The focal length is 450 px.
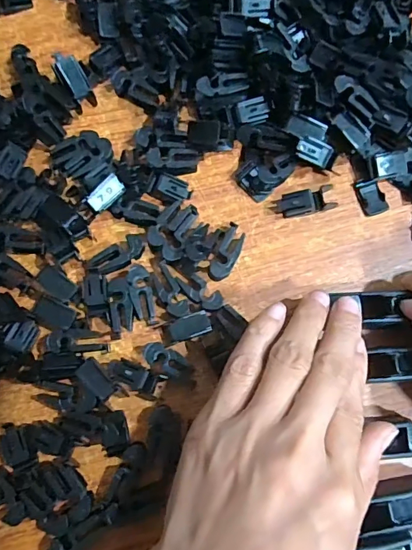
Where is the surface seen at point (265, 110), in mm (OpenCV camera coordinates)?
(30, -83, 230)

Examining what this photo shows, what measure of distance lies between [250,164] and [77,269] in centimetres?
10.5

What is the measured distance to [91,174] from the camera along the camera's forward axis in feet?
0.750

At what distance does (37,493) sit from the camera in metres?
0.194

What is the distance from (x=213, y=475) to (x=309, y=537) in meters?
0.036

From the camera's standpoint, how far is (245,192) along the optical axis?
0.239 m

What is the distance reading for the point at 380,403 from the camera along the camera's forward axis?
21.8 centimetres

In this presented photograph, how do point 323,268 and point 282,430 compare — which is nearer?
point 282,430

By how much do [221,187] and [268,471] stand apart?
14.7cm

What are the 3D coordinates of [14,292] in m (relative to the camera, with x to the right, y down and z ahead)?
(-0.096, 0.009, 0.222)

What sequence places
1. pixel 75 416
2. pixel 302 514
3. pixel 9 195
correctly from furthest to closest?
pixel 9 195 → pixel 75 416 → pixel 302 514

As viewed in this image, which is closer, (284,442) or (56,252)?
(284,442)

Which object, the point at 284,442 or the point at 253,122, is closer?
the point at 284,442

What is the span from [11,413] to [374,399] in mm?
177

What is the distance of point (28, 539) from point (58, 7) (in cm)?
28.1

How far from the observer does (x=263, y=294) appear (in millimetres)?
229

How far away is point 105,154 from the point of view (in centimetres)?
23.0

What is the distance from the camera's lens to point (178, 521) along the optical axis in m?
0.157

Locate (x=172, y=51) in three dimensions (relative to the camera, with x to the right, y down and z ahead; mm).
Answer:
(-18, -116, 237)

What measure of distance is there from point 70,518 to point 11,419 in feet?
0.177

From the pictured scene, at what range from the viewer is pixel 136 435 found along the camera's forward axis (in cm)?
20.8

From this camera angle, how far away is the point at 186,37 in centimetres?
23.2

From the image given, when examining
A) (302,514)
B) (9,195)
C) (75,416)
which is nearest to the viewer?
(302,514)
